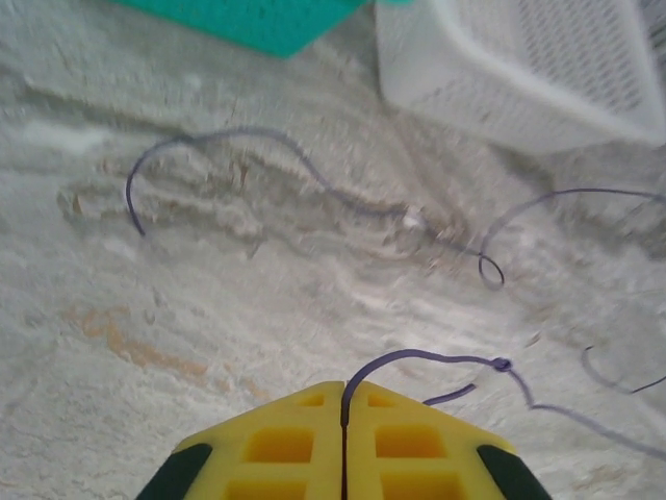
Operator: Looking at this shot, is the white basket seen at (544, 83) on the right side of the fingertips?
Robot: Yep.
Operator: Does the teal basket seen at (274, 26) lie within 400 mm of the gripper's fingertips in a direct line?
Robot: Yep.
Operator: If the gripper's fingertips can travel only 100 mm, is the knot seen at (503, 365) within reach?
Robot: Nope.
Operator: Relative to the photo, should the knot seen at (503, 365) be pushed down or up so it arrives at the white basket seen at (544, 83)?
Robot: Up.
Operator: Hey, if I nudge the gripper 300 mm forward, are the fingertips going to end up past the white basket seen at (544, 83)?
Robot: Yep.
